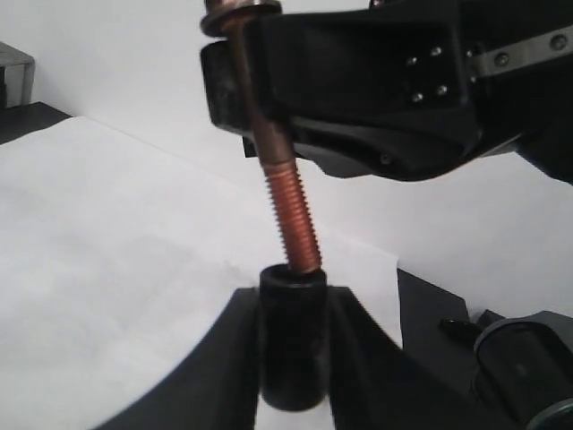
Tell me the distance from the viewpoint to the copper-coloured bolt near [280, 188]. [m] Return JSON.
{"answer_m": 0.107}
Tell me the distance from the viewpoint to pixel [295, 375]. [m] Return JSON.
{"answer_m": 0.103}
Tell me the distance from the viewpoint to the black sleeve near [292, 358]. [m] Return JSON.
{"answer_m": 0.103}
Tell me the distance from the viewpoint to pixel [263, 36]. [m] Return JSON.
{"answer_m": 0.104}
Tell me the distance from the viewpoint to pixel [3, 142]. [m] Return JSON.
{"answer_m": 0.553}
